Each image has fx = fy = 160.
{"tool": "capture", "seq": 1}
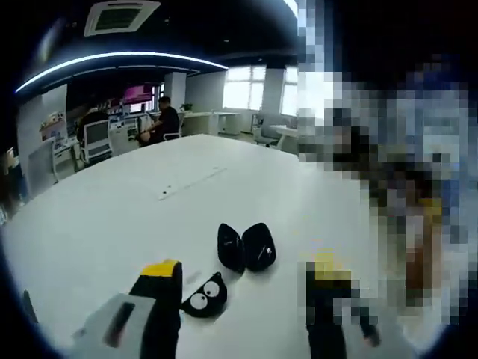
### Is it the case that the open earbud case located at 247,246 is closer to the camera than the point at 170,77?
yes

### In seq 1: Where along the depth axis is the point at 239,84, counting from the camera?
4337 mm

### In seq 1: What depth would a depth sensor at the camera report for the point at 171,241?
302 mm

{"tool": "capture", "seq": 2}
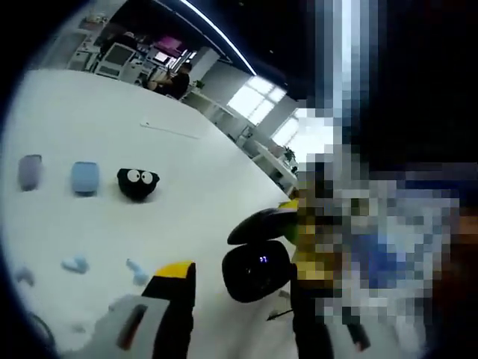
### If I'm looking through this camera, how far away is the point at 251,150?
3039 mm

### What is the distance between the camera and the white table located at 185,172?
383 mm

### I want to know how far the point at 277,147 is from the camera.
2693 mm

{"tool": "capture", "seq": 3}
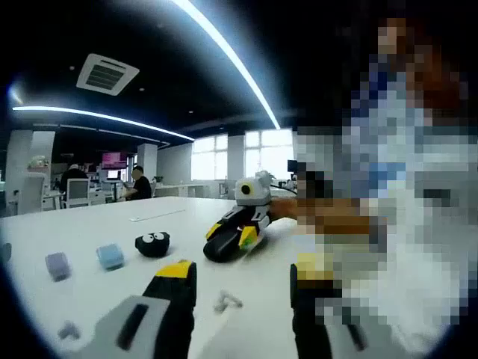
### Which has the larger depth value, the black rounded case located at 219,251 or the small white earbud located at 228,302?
the black rounded case

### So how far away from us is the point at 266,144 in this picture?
4757 mm

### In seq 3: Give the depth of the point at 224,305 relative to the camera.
144 mm

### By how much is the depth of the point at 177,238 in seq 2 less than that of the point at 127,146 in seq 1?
2076 mm

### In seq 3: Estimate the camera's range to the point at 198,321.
112 mm

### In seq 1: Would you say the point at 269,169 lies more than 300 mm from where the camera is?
yes

